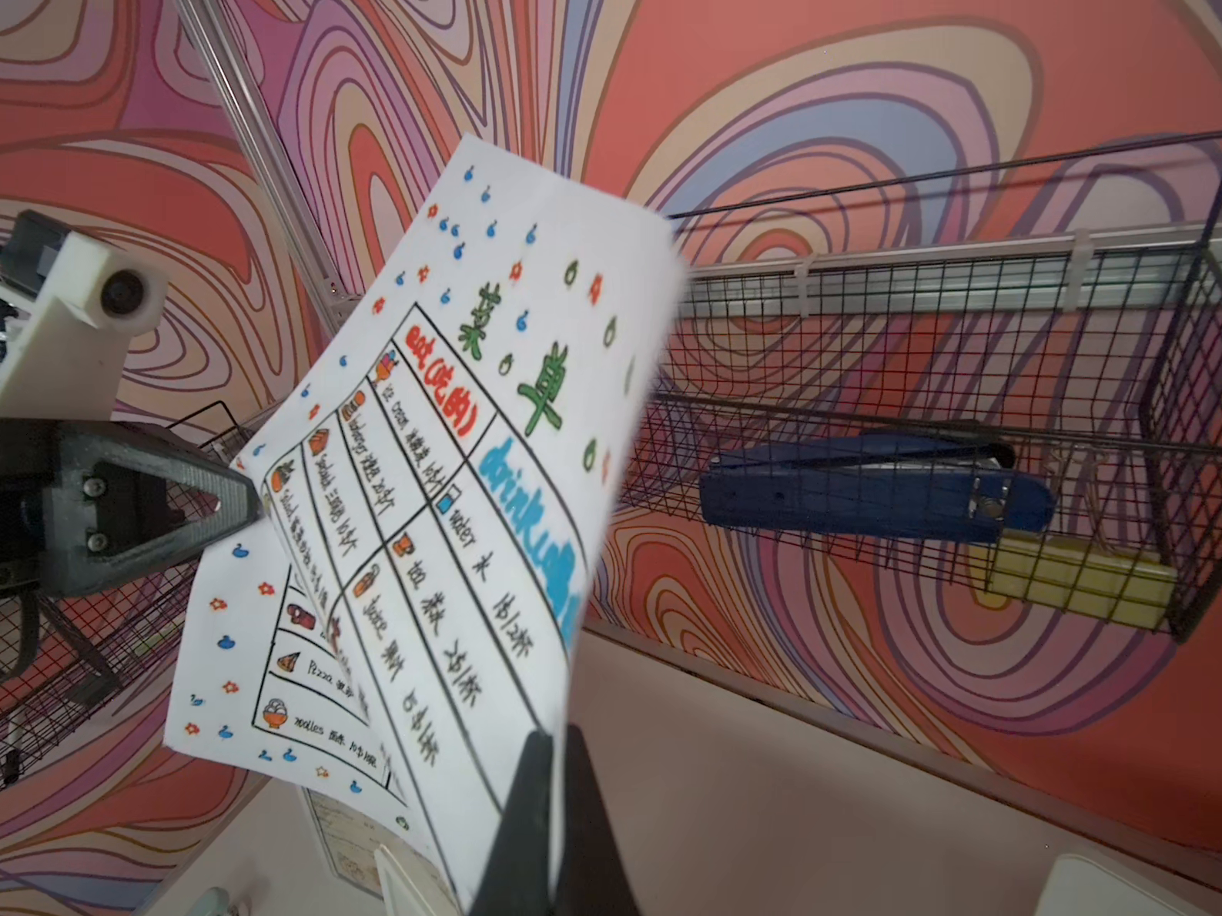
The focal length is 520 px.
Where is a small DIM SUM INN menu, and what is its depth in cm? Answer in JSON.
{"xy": [382, 623], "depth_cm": 15.3}
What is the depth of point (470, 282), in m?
0.19
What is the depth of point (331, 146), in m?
0.61
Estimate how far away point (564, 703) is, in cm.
9.9
